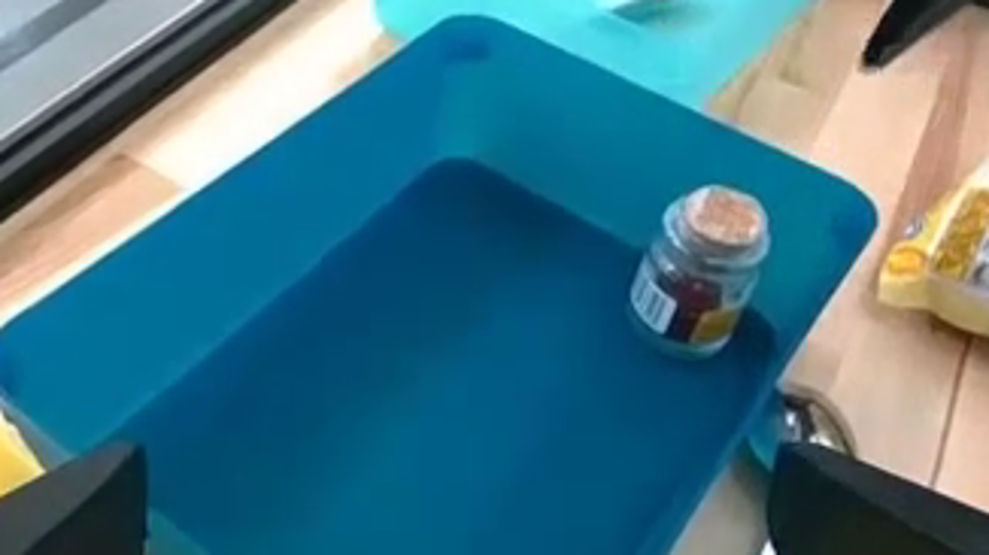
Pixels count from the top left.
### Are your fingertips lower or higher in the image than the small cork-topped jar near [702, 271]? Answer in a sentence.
The fingertips are lower in the image.

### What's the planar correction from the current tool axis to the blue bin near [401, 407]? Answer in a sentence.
It's 0.003 m left and 0.099 m down in the gripper's frame.

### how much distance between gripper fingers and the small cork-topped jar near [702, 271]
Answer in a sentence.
It measures 0.261 m.

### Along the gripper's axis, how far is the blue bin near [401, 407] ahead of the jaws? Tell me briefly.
0.226 m ahead.

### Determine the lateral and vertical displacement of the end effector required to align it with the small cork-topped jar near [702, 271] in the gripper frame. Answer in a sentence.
Move 0.103 m right and 0.050 m down.

